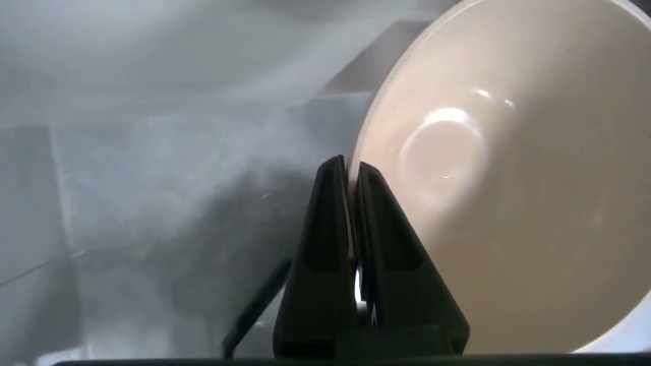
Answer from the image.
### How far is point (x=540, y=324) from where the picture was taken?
15.3 cm

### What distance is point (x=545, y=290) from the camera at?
16.3 cm

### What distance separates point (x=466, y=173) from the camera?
18.4 cm

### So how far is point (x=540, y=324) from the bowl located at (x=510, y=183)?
7.4 cm

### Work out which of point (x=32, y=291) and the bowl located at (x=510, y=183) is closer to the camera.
The bowl located at (x=510, y=183)

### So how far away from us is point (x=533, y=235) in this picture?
17.9 cm

